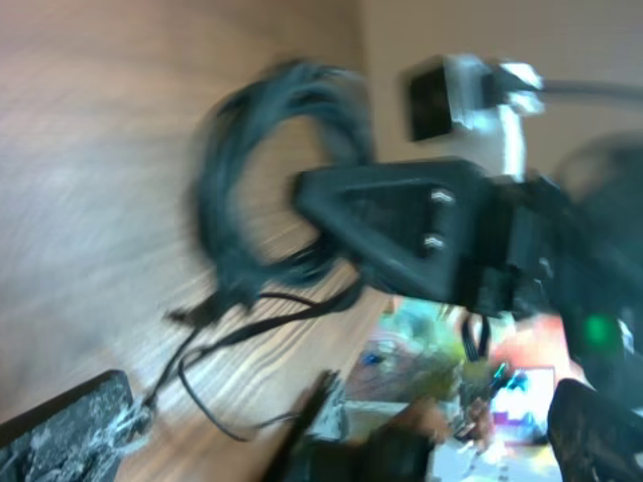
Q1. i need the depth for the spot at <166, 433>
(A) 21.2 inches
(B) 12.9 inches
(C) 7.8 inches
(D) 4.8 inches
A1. B

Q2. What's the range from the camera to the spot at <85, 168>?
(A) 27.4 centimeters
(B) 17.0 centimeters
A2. A

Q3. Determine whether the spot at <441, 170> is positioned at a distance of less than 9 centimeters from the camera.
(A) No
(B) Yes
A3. A

